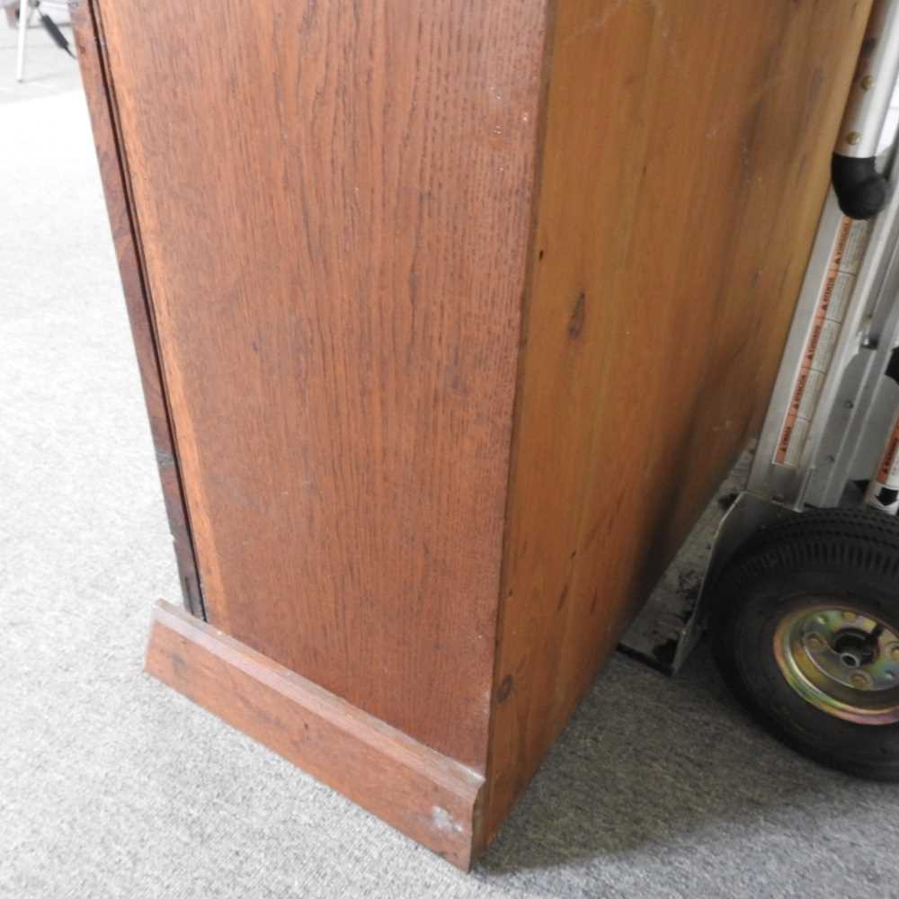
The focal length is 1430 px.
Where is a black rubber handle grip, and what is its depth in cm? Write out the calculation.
Position in the image: (858, 186)
Endpoints: (838, 153), (874, 216)
Span in the image = sqrt((874 - 838)^2 + (216 - 153)^2) = 73 px
True span ≈ 5.7 cm
Distance = focal length * true span / span in the image = 1430 * 5.7 / 73 = 111.7 cm
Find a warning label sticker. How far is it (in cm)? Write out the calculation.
Position in the image: (823, 339)
Endpoints: (785, 465), (857, 222)
Span in the image = sqrt((857 - 785)^2 + (465 - 222)^2) = 253 px
True span ≈ 21.6 cm
Distance = focal length * true span / span in the image = 1430 * 21.6 / 253 = 122.1 cm
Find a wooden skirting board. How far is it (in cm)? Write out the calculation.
Position in the image: (320, 734)
Endpoints: (153, 629), (479, 834)
Span in the image = sqrt((479 - 153)^2 + (834 - 629)^2) = 385 px
True span ≈ 32.3 cm
Distance = focal length * true span / span in the image = 1430 * 32.3 / 385 = 120.0 cm
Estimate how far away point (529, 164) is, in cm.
85.5
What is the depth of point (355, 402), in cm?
100.7
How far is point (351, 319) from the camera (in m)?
0.97
